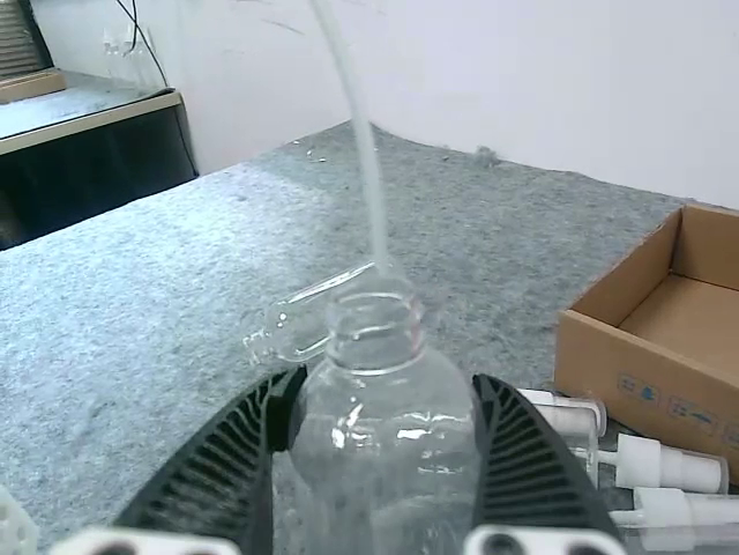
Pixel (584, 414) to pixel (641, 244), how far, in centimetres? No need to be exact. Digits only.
13
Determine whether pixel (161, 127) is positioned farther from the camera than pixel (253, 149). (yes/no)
yes
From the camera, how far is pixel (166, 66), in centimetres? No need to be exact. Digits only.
118
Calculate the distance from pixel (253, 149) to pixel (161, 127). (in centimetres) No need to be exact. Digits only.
44
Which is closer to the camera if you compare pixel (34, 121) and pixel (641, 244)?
pixel (641, 244)
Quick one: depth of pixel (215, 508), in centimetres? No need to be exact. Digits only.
8
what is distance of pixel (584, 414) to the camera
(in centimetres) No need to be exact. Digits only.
23
